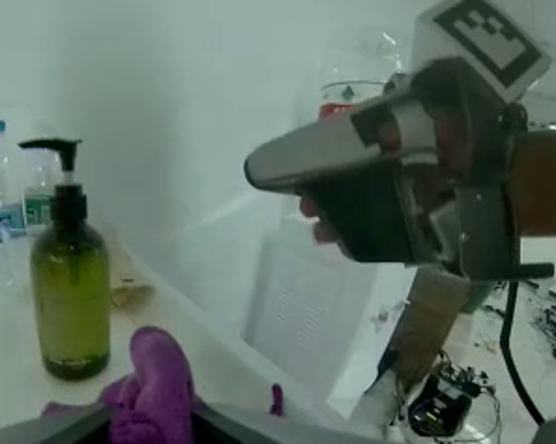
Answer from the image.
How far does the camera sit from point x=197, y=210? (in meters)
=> Approximately 0.635 m.
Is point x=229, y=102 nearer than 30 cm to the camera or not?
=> No.
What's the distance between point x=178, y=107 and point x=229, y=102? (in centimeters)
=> Best guess: 13.9 cm.
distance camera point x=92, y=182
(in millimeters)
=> The depth is 431 mm.
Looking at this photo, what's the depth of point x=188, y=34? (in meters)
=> I'd estimate 0.532 m.
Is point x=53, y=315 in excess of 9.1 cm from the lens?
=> Yes.
